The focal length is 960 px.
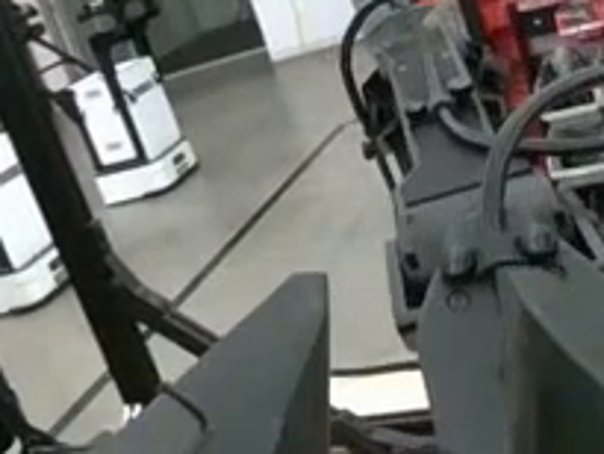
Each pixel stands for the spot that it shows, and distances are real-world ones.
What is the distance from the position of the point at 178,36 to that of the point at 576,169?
4036 mm

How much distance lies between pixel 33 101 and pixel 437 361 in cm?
66.0

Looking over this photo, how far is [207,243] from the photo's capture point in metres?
4.398

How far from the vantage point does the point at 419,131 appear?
428mm

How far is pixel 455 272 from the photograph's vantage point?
289 millimetres

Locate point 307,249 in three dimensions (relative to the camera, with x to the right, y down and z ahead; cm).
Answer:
(2.4, 8.4, 394.6)

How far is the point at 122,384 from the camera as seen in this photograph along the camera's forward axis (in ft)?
3.108

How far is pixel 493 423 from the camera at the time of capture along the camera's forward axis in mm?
267

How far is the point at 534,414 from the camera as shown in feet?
0.306

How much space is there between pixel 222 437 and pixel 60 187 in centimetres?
84.3

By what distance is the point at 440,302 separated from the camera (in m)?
0.291

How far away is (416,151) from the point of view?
0.419 metres

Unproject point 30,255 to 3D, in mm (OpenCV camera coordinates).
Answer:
(-1161, 113, 4109)

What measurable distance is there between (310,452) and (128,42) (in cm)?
533.7

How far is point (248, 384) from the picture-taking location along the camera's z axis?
2.99 inches

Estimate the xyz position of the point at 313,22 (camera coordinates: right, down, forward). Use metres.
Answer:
(0.074, -1.310, 5.972)

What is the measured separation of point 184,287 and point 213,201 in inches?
41.15
